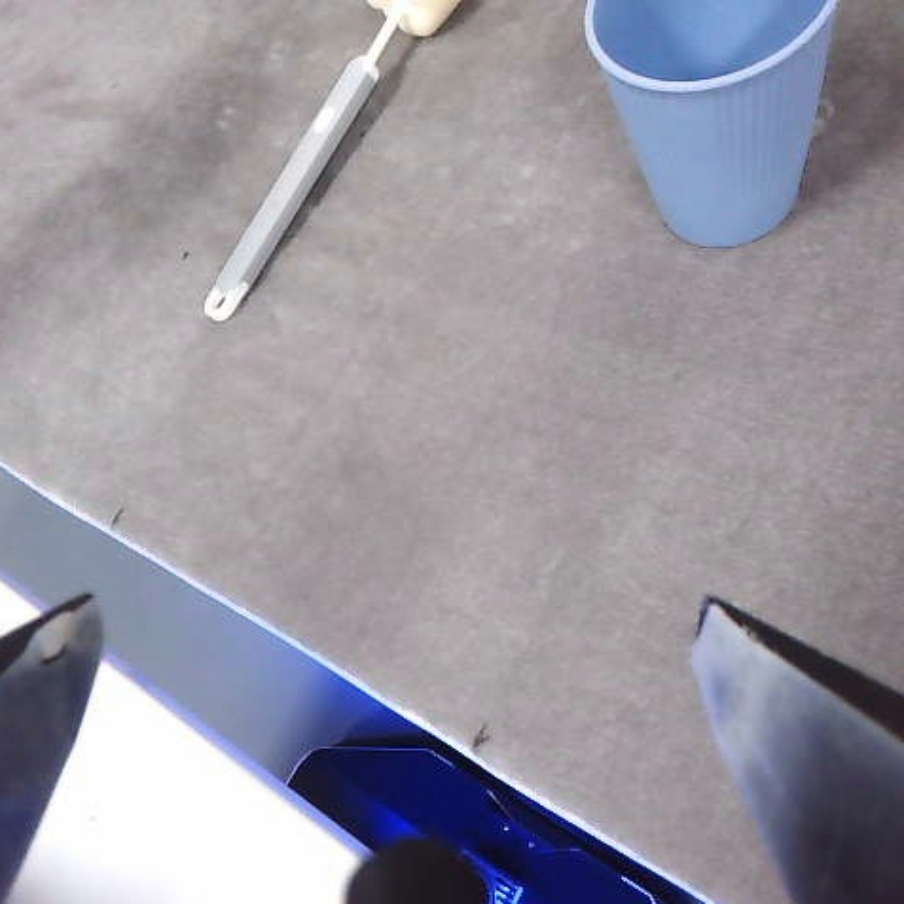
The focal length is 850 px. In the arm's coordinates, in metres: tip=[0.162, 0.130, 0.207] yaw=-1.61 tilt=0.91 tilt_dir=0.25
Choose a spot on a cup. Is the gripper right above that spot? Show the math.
Cup: pixel (740, 146)
Going straight down, the gripper lands at: (592, 783)
Error right in the image ≈ 0.081 m
Error up in the image ≈ 0.194 m
Image right, in the arm's axes = (cos(yaw), sin(yaw)) = (cos(-1.61), sin(-1.61)) = (-0.039, -0.999)
Image up, in the arm's axes = (-sin(yaw), cos(yaw)) = (0.999, -0.039)
Move = error right × image right + error up × image up = 0.081 × (-0.039, -0.999) + 0.194 × (0.999, -0.039) = (0.191, -0.088) m
New position = tip + move = (0.162, 0.130) + (0.191, -0.088) = (0.353, 0.042) m
Length of the move = √(0.191² + (-0.088)²) = 0.210 m
Lined up (within 0.02 m)? 0.210 ≥ 0.02, so no
